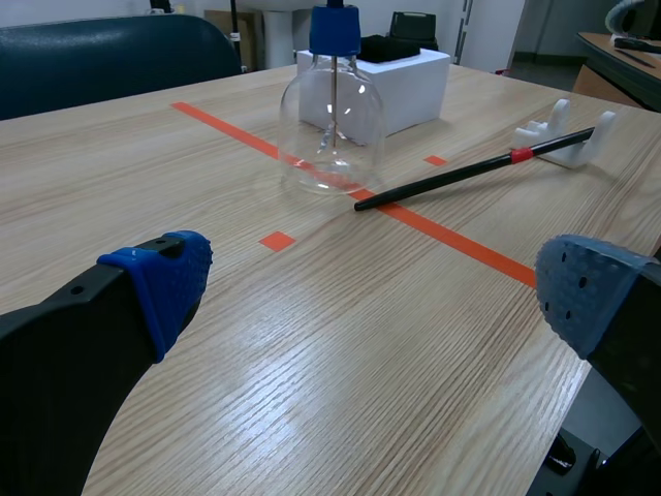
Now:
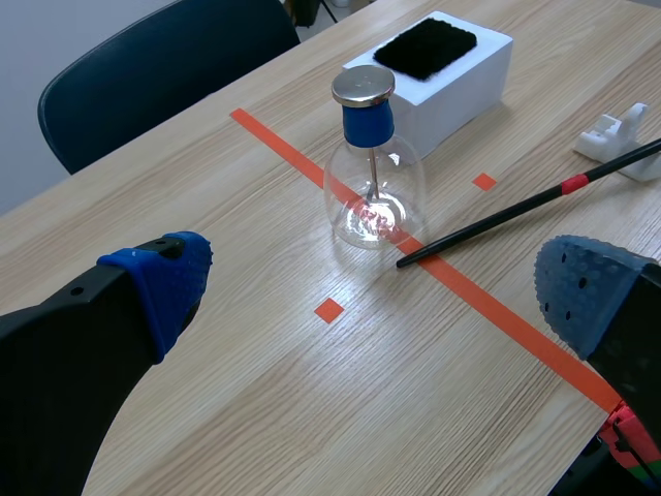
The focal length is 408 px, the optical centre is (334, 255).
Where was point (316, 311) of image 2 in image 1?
[261, 241]
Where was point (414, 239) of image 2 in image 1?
[371, 192]
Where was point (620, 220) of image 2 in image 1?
[565, 190]
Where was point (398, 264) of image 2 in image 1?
[355, 206]
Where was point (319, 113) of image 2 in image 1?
[266, 111]
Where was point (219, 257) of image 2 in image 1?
[141, 197]
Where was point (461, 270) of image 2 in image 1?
[424, 215]
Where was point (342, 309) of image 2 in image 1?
[293, 240]
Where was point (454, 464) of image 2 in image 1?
[451, 380]
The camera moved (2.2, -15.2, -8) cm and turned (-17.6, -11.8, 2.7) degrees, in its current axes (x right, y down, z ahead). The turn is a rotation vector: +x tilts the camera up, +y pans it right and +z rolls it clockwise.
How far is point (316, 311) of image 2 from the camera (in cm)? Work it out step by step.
In image 1: (261, 241)
Lens distortion: small
Corrected for the turn = (261, 241) rotated by (17.6, 11.8, -2.7) degrees = (341, 113)
Parallax in y = 113 − 311 = -198 px
Pixels from centre = 113 − 255 = -142 px
Depth = (focal length × move down − pixels from centre × move ahead) / parallax = (408 × (-15.2) − (-142) × (-8)) / (-198) = (-6201.6 − 1136) / (-198) = -7337.6 / (-198) = 37.1 cm
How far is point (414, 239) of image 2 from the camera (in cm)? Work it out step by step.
In image 1: (371, 192)
Lens distortion: small
Corrected for the turn = (371, 192) rotated by (17.6, 11.8, -2.7) degrees = (461, 42)
Parallax in y = 42 − 239 = -197 px
Pixels from centre = 42 − 255 = -213 px
Depth = (focal length × move down − pixels from centre × move ahead) / parallax = (408 × (-15.2) − (-213) × (-8)) / (-197) = (-6201.6 − 1704) / (-197) = -7905.6 / (-197) = 40.1 cm
